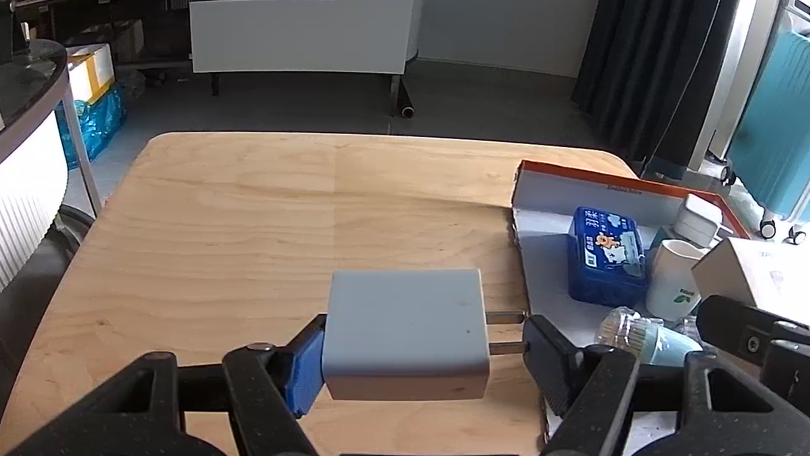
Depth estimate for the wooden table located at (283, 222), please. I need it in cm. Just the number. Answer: 37.9
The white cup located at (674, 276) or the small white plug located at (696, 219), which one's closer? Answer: white cup
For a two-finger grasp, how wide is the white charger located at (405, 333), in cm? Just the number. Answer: 4.8
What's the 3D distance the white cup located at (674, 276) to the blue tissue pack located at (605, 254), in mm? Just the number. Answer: 58
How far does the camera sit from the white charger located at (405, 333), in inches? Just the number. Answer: 5.2
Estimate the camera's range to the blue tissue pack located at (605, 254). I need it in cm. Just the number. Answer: 34.8
